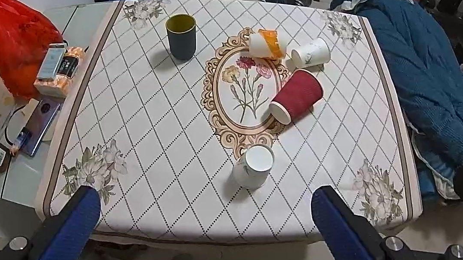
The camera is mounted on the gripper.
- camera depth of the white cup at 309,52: 0.63 m
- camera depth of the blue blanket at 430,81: 1.05 m
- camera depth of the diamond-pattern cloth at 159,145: 0.57 m
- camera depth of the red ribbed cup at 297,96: 0.54 m
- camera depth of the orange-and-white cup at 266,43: 0.63 m
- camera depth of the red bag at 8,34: 0.53 m
